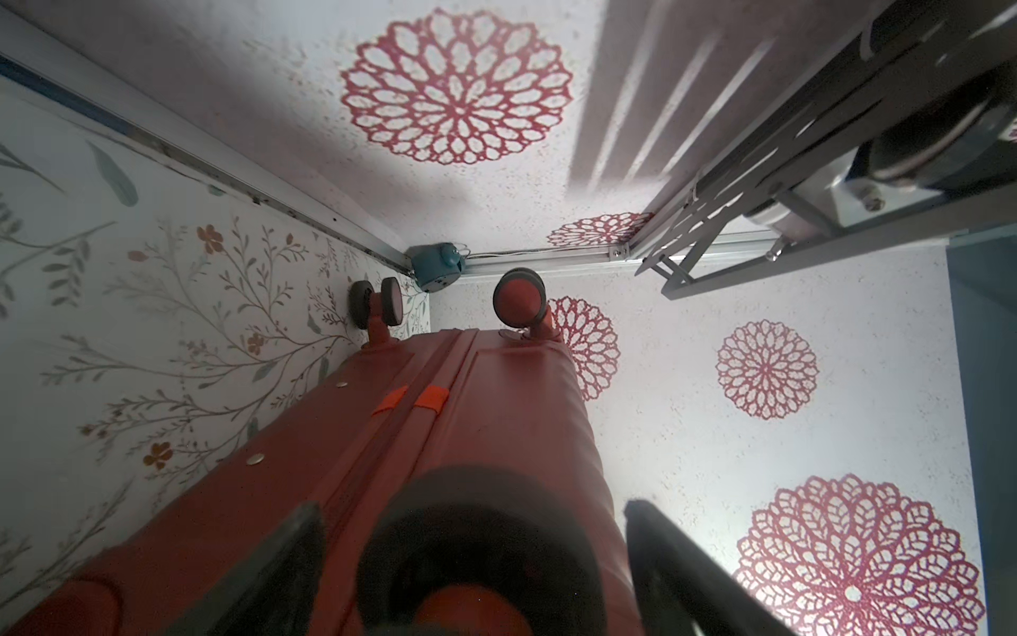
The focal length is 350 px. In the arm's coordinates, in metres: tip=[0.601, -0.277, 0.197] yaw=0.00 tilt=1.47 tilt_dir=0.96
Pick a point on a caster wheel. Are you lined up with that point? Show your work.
Caster wheel: pixel (520, 290)
Spot straight below the gripper: left of the picture
Error right in the picture ≈ 0.224 m
Error up in the picture ≈ 0.203 m
Picture right, in the arm's axes = (cos(yaw), sin(yaw)) = (cos(0.00), sin(0.00)) = (1.000, 0.000)
Picture up, in the arm's axes = (-sin(yaw), cos(yaw)) = (0.000, 1.000)
Move = error right × picture right + error up × picture up = 0.224 × (1.000, 0.000) + 0.203 × (0.000, 1.000) = (0.224, 0.203) m
Goal = tip + move = (0.601, -0.277) + (0.224, 0.203) = (0.825, -0.074) m
Length of the move = √(0.224² + 0.203²) = 0.302 m
Lined up (within 0.02 m)? 0.302 ≥ 0.02, so no
